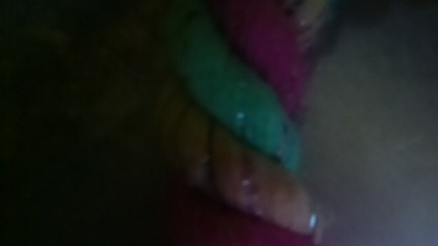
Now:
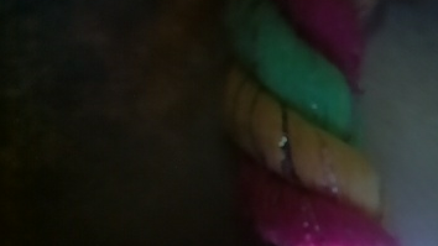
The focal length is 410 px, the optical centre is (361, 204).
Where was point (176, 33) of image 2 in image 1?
moved
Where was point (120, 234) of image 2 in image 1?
moved
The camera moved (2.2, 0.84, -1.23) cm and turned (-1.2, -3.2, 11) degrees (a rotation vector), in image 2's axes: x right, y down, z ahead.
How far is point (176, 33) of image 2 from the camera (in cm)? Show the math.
Match in image 1: it moved, so can't triangulate
Estimated depth ~ 6.9 cm
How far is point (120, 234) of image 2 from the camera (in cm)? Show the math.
Match in image 1: it moved, so can't triangulate
Estimated depth ~ 6.6 cm
